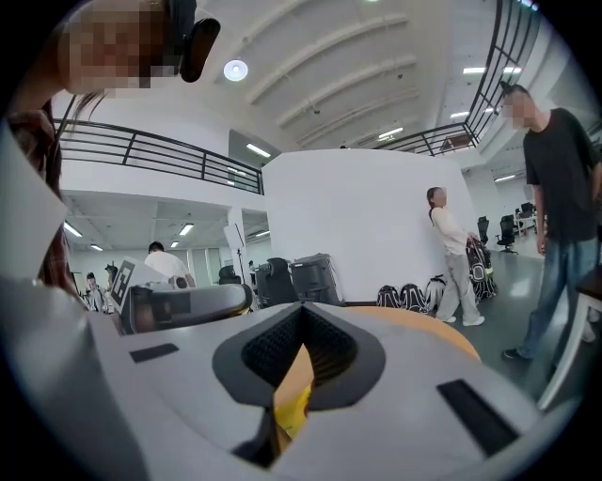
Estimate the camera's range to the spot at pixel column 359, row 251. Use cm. 243.5 centimeters.
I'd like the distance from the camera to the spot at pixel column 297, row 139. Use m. 6.513 meters.
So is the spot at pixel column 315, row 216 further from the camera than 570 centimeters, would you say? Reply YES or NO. NO.
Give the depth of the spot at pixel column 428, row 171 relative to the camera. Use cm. 180.6 centimeters.
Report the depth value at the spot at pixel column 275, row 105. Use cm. 464.6 centimeters.
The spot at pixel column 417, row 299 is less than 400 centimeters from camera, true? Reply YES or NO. YES.
